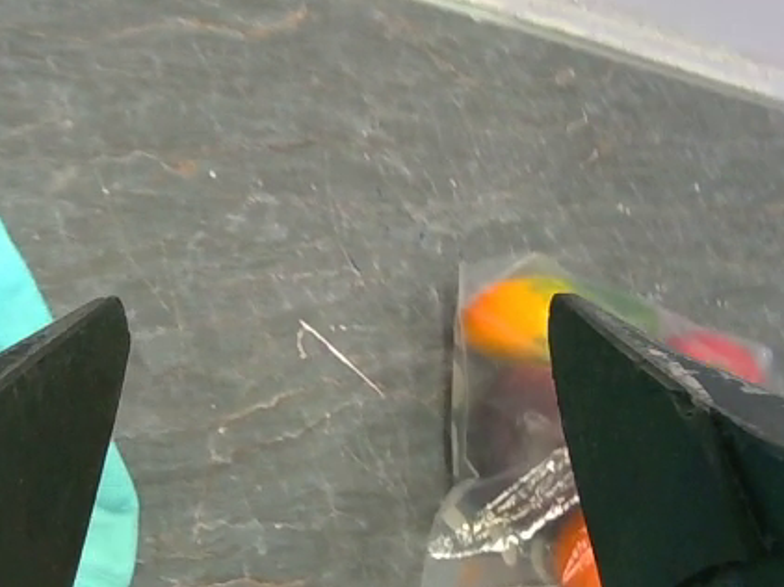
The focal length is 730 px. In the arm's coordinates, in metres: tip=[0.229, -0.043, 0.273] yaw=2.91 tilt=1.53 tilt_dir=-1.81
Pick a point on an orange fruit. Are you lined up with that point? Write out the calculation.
Orange fruit: pixel (506, 320)
Spot straight below the gripper: (157, 573)
Error right in the picture ≈ 0.189 m
Error up in the picture ≈ 0.151 m
Picture right, in the arm's axes = (cos(yaw), sin(yaw)) = (cos(2.91), sin(2.91)) = (-0.973, 0.230)
Picture up, in the arm's axes = (-sin(yaw), cos(yaw)) = (-0.230, -0.973)
Move = error right × picture right + error up × picture up = 0.189 × (-0.973, 0.230) + 0.151 × (-0.230, -0.973) = (-0.219, -0.103) m
Target = tip + move = (0.229, -0.043) + (-0.219, -0.103) = (0.010, -0.146) m
Distance to move = √((-0.219)² + (-0.103)²) = 0.242 m
Lined up (within 0.02 m)? 0.242 ≥ 0.02, so no
